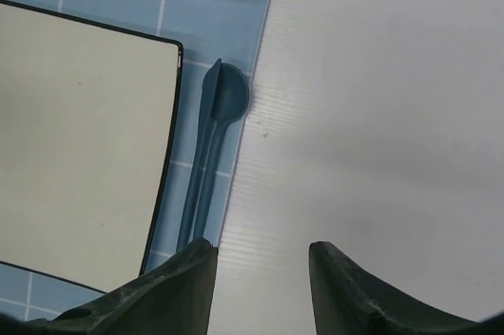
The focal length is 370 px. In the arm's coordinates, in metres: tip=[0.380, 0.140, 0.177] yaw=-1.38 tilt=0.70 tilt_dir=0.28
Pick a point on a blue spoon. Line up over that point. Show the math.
Blue spoon: pixel (230, 104)
Spot straight below the gripper: (278, 188)
Offset right in the picture ~ -0.038 m
Offset up in the picture ~ 0.066 m
Picture right, in the arm's axes = (cos(yaw), sin(yaw)) = (cos(-1.38), sin(-1.38)) = (0.190, -0.982)
Picture up, in the arm's axes = (-sin(yaw), cos(yaw)) = (0.982, 0.190)
Move = offset right * picture right + offset up * picture up = -0.038 * (0.190, -0.982) + 0.066 * (0.982, 0.190) = (0.058, 0.050) m
Target = tip + move = (0.380, 0.140) + (0.058, 0.050) = (0.438, 0.190) m
Distance to move = sqrt(0.058**2 + 0.050**2) = 0.077 m
Lined up to begin with (within 0.02 m)? 0.077 >= 0.02, so no
